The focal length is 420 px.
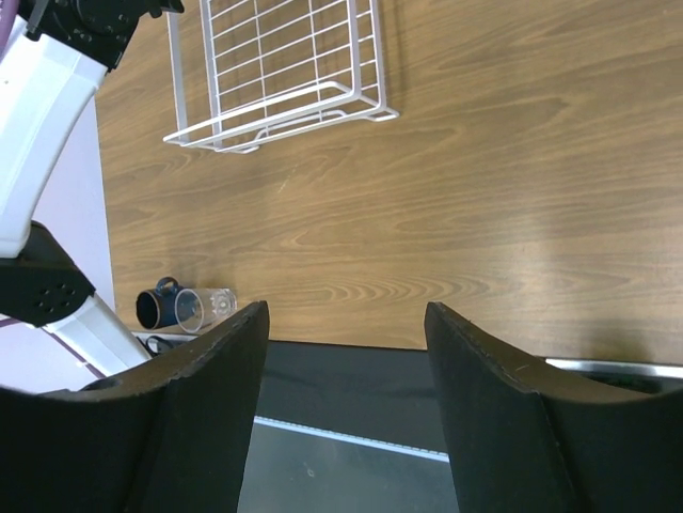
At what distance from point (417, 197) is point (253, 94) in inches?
11.45

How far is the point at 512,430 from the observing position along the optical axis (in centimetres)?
7.5

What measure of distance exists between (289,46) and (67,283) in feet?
1.284

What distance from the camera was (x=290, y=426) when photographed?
60.5cm

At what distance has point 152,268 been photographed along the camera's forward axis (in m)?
0.755

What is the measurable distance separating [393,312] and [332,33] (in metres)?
0.352

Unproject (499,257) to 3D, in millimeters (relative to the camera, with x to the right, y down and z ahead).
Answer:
(157, -12, 435)

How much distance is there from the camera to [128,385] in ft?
0.239

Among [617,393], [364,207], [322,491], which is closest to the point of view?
[617,393]

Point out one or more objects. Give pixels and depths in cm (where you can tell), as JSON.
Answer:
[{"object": "small dark blue cup", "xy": [158, 306], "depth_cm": 62.2}, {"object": "clear glass tumbler", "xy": [205, 308]}]

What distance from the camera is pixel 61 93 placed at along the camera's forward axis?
29.9cm

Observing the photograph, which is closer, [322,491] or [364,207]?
[364,207]

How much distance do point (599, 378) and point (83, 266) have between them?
0.897 m

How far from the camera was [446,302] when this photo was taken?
0.470 metres

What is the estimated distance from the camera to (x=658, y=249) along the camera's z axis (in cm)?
36.4

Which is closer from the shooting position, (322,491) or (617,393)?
(617,393)

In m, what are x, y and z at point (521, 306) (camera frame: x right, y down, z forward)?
(0.177, 0.039, 0.429)

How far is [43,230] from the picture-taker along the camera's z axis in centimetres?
39.7
